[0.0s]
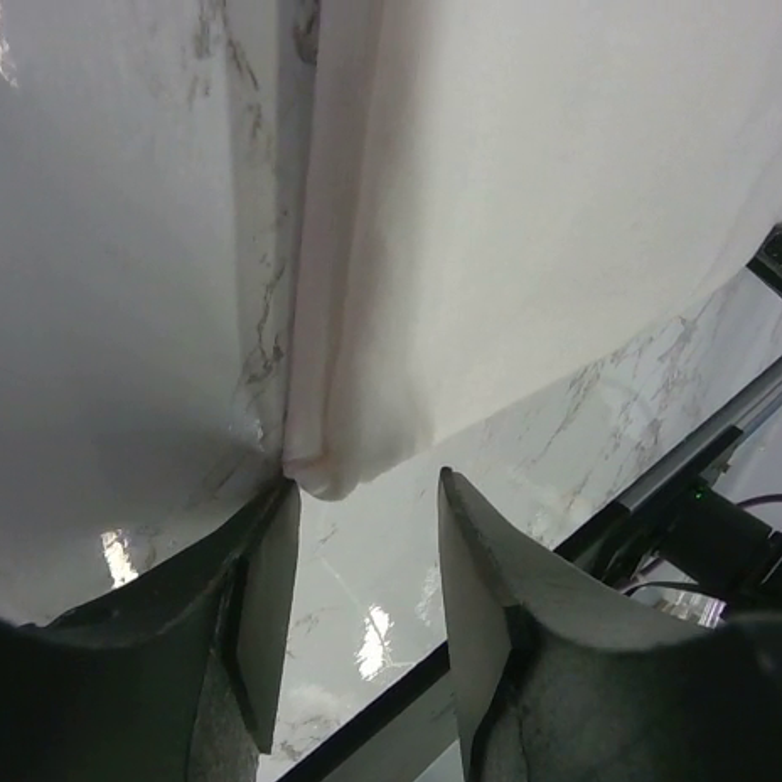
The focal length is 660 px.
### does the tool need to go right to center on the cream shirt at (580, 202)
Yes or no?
Yes.

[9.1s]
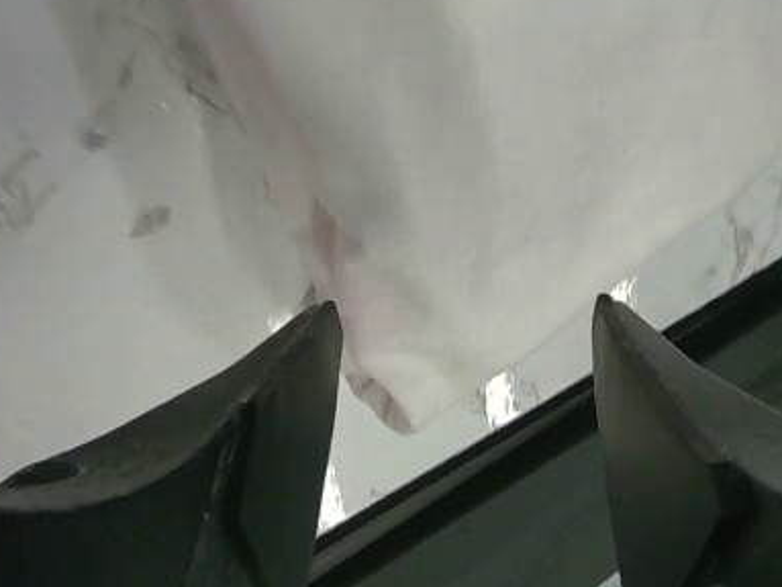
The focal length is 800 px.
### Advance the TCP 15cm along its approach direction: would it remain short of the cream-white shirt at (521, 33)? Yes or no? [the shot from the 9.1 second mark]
No.

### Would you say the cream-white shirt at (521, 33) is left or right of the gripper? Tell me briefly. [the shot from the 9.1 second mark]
Right for the cream-white shirt at (521, 33).

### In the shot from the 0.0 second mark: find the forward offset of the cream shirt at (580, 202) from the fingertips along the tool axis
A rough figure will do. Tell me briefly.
Something like 6cm.

